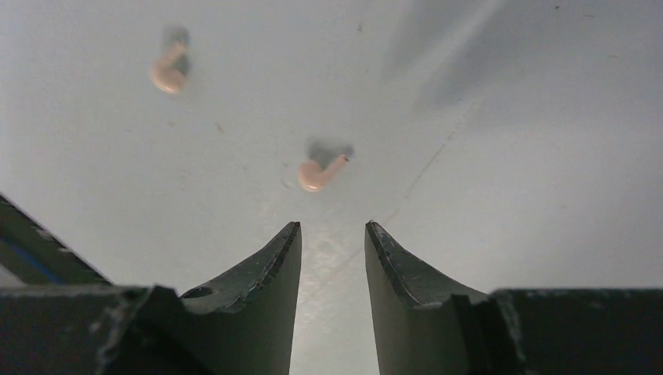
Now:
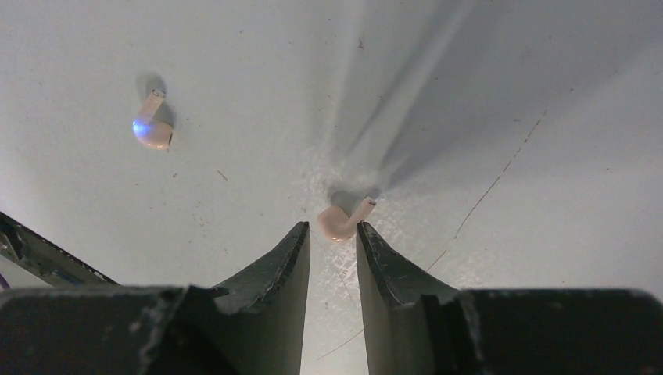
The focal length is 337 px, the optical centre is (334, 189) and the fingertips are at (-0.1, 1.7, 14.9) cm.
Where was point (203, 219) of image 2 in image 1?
[186, 172]
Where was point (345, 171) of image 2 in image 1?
[327, 130]
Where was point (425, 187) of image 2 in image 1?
[388, 149]
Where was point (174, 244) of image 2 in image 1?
[148, 199]
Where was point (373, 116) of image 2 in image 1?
[359, 85]
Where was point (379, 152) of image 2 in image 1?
[358, 116]
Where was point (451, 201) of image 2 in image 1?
[406, 163]
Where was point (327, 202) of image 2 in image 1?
[307, 157]
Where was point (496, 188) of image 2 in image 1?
[440, 155]
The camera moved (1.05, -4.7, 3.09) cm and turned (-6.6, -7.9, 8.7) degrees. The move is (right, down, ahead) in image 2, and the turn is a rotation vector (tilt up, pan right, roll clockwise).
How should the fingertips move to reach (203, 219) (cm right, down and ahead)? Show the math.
Match in image 1: (186, 172)
Lens distortion: small
With the camera's turn undone = (186, 172) rotated by (6.6, 7.9, -8.7) degrees = (234, 153)
Shift in y = 153 - 219 = -66 px
Pixels from centre = 153 - 189 = -36 px
Depth = (focal length * move down - pixels from centre * move ahead) / shift = (337 * (-4.7) - (-36) * 3.09) / (-66) = (-1583.9 - (-111.24)) / (-66) = -1472.66 / (-66) = 22.3 cm
Right of the camera = (x - centre x) * depth / focal length = (203 - 334) * 22.3 / 337 = -8.7 cm
Down from the camera = (y - centre y) * depth / focal length = (219 - 189) * 22.3 / 337 = 2.0 cm
Offset = (right, down, depth) - fingertips = (-8.7, 2.0, 22.3) - (-0.1, 1.7, 14.9) = (-8.6, 0.3, 7.4) cm
Is that point where the fingertips would close? no
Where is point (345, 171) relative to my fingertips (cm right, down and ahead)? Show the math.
Match in image 1: (327, 130)
Lens distortion: small
With the camera's turn undone = (327, 130) rotated by (6.6, 7.9, -8.7) degrees = (362, 87)
Shift in y = 87 - 171 = -84 px
Pixels from centre = 87 - 189 = -102 px
Depth = (focal length * move down - pixels from centre * move ahead) / shift = (337 * (-4.7) - (-102) * 3.09) / (-84) = (-1583.9 - (-315.18)) / (-84) = -1268.72 / (-84) = 15.1 cm
Right of the camera = (x - centre x) * depth / focal length = (345 - 334) * 15.1 / 337 = 0.5 cm
Down from the camera = (y - centre y) * depth / focal length = (171 - 189) * 15.1 / 337 = -0.8 cm
Offset = (right, down, depth) - fingertips = (0.5, -0.8, 15.1) - (-0.1, 1.7, 14.9) = (0.6, -2.5, 0.2) cm
Is that point where the fingertips would close? no
